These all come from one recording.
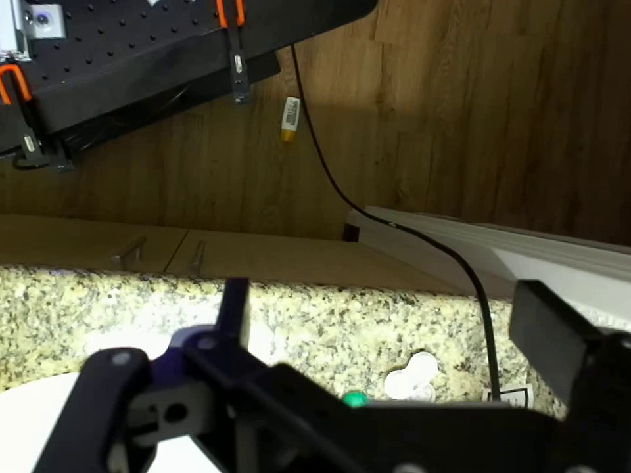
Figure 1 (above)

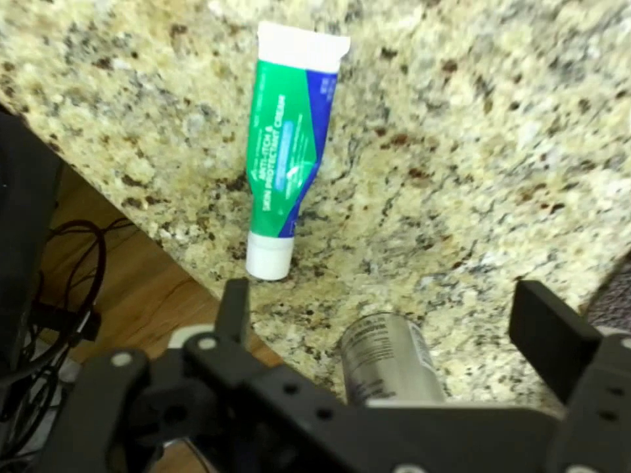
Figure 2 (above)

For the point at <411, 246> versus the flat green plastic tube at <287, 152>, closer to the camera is the flat green plastic tube at <287, 152>.
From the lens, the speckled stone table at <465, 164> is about 0.24m away.
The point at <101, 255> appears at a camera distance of 0.66m.
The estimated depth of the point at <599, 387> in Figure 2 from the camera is 0.09m.
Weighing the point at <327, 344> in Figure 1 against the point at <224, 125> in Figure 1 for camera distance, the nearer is the point at <327, 344> in Figure 1.
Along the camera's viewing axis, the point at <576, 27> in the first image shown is 1.62m out.
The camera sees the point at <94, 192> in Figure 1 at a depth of 1.36m.
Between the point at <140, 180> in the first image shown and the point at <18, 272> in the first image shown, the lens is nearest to the point at <18, 272> in the first image shown.
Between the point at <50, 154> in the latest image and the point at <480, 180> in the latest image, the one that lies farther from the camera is the point at <50, 154> in the latest image.
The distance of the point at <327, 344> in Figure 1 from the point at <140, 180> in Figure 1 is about 1.05m.
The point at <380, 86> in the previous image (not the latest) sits 1.50m from the camera.
